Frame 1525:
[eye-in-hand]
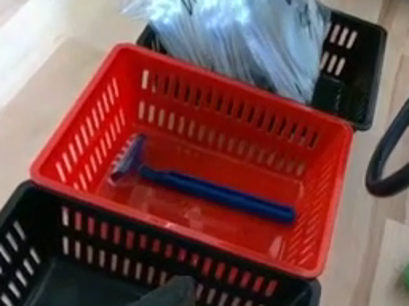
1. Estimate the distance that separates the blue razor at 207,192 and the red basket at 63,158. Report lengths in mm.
~90 mm
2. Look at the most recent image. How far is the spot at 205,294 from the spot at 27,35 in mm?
Best guess: 240 mm.
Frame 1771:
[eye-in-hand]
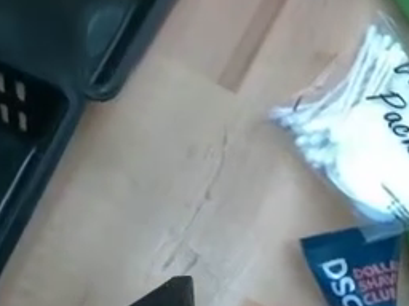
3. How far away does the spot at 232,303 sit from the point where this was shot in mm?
Close to 217 mm.
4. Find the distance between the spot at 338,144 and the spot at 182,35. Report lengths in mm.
It comes to 86 mm.
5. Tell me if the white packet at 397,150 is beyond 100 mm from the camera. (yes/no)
Yes.
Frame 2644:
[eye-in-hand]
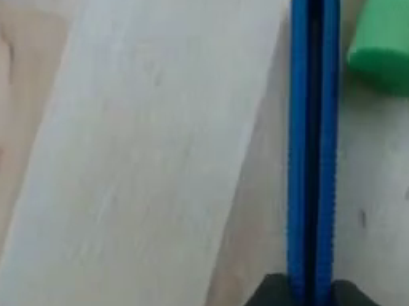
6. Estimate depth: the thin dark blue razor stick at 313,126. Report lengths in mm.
Its depth is about 96 mm.
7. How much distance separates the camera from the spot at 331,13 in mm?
Around 94 mm.
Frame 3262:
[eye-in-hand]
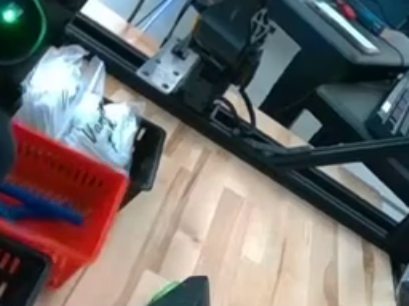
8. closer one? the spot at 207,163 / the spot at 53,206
The spot at 53,206.
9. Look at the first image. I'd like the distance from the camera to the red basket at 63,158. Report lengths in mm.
Looks like 282 mm.
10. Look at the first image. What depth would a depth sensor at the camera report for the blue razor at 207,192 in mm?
326 mm.
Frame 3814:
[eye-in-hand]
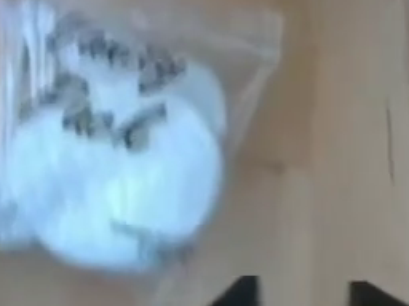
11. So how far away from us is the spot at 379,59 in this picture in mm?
About 213 mm from the camera.
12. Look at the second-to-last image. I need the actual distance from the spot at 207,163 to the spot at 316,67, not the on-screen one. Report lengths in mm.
approx 384 mm
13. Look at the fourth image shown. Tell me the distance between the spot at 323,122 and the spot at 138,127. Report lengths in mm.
I get 476 mm.
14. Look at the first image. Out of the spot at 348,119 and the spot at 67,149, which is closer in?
The spot at 67,149, it seems.
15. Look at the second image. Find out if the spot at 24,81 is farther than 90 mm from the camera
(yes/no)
Yes.
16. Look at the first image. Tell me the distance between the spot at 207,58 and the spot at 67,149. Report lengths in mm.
Straight line: 112 mm.
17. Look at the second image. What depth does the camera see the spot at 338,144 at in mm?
I'd say 222 mm.
